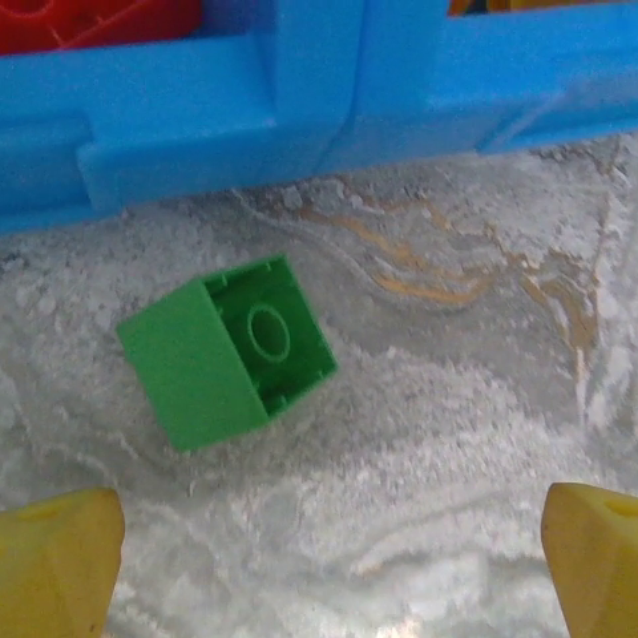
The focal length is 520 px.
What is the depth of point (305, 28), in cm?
6.9
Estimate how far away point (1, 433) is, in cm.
11.8
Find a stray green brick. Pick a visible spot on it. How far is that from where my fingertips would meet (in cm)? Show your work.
Where the fingertips would meet: pixel (330, 515), depth ≈ 9.3 cm
Stray green brick: pixel (231, 346), depth ≈ 10.0 cm
Forward = object depth - fingertip depth = 10.0 - 9.3 = 0.7 cm
Right of the fingertips ≈ -1.9 cm
Down from the fingertips ≈ -3.0 cm
Distance = √(forward² + right² + down²) = √(0.7² + (-1.9)² + (-3.0)²) = 3.6 cm
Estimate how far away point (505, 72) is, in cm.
8.9
